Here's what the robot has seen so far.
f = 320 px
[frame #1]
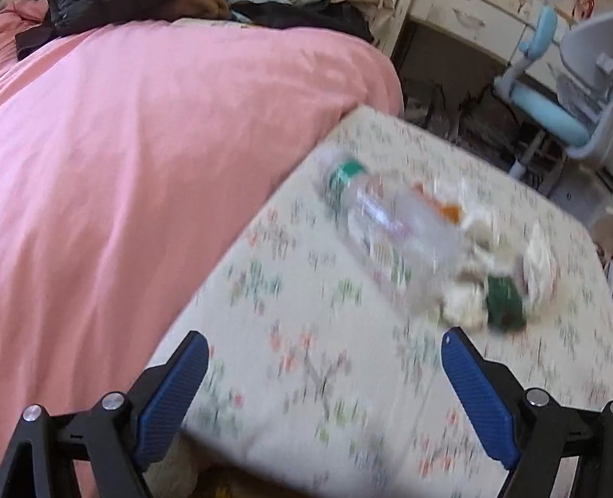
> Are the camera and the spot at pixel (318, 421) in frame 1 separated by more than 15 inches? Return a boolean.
False
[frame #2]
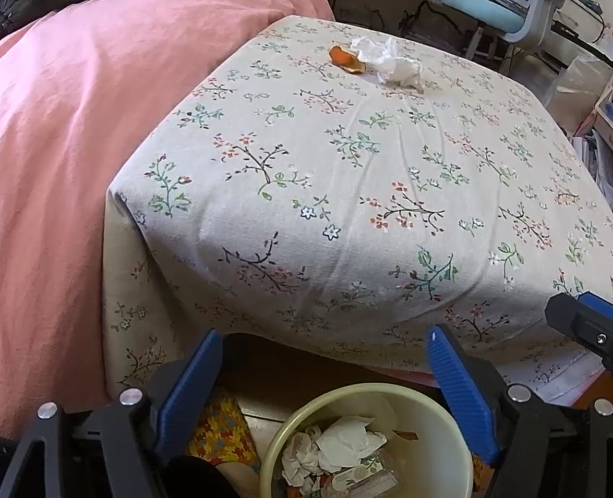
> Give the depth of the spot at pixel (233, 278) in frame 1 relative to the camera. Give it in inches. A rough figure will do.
It's 9 inches away.
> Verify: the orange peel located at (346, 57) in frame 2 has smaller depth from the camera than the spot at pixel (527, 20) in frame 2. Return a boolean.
True
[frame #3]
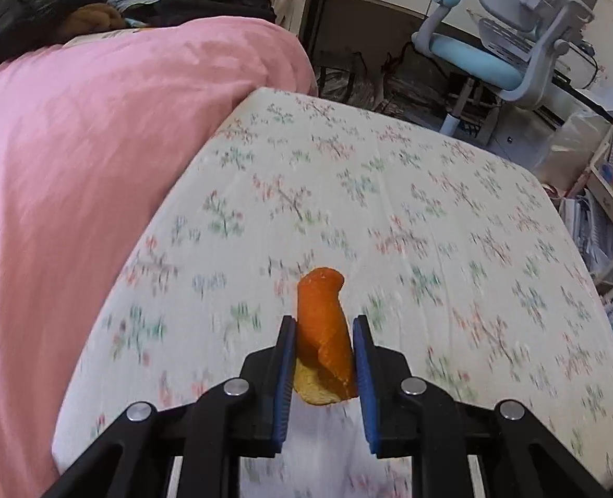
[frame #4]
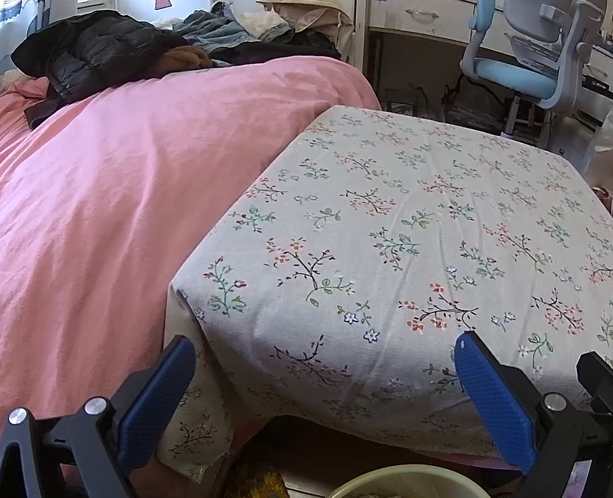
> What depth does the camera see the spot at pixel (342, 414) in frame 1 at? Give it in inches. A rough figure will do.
Close to 7 inches.
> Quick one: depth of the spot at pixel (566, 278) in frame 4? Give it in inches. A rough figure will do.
It's 9 inches away.
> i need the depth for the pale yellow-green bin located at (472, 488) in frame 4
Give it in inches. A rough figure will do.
Close to 9 inches.
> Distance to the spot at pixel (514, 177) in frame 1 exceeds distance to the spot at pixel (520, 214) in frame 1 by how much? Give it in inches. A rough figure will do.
I'd say 23 inches.
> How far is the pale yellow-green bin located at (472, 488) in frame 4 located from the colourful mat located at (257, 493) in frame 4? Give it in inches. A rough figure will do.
Around 12 inches, point to point.
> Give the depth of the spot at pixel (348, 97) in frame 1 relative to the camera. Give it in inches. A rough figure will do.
I'd say 18 inches.
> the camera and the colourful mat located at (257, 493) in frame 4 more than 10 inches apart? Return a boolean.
True
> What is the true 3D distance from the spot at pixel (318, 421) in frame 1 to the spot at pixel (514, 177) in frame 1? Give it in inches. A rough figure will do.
Roughly 46 inches in a straight line.
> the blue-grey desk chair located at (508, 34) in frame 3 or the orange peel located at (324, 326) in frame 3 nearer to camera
Should be the orange peel.
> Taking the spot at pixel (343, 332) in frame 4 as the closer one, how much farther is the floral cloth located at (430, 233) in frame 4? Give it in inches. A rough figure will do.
The floral cloth located at (430, 233) in frame 4 is 3 inches farther back.
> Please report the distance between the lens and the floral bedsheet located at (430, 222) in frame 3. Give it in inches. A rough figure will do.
Roughly 12 inches from the viewpoint.
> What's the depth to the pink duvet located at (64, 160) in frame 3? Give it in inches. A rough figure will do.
Estimated at 8 inches.
